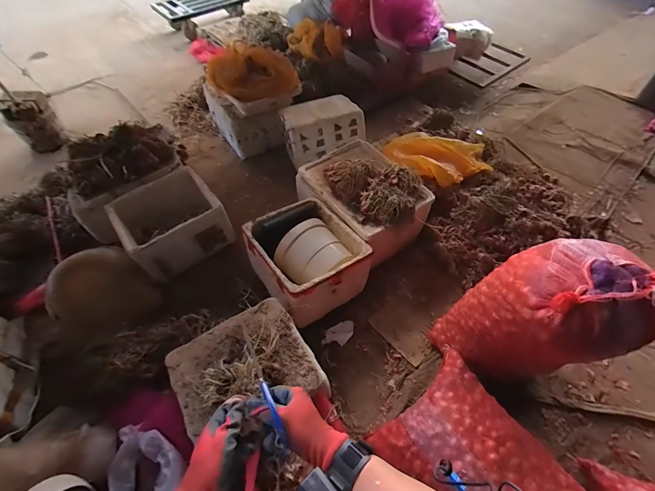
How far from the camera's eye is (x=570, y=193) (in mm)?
2068

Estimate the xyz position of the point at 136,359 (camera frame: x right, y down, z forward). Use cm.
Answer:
(-81.0, 48.5, 138.3)

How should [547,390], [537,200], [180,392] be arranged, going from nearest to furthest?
1. [180,392]
2. [547,390]
3. [537,200]

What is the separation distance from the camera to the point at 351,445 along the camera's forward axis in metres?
0.413

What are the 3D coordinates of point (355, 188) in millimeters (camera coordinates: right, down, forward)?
(137, -278, 1572)

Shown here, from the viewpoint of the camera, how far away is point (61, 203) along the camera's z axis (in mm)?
1982

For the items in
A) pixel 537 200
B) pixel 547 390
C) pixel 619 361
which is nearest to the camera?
pixel 547 390

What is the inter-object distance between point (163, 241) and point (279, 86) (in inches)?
50.75

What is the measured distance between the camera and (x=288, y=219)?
5.108 ft

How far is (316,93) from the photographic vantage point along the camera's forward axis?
8.176 feet

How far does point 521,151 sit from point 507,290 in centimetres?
193.8

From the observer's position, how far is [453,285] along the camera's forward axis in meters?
1.707

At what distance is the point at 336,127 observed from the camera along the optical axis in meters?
2.058

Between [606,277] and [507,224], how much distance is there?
1035 millimetres

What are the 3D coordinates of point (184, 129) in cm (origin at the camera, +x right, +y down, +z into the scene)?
(-113.9, -92.9, 261.2)

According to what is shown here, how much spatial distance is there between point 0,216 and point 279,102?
1.712m

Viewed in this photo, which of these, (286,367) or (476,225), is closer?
(286,367)

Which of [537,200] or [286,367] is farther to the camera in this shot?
[537,200]

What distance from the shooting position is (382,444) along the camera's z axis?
115.3 cm

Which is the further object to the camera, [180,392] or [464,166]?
[464,166]

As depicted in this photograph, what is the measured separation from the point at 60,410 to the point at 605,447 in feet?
7.343

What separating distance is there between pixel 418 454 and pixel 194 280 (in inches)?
49.81

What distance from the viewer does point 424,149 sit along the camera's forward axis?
2.033m
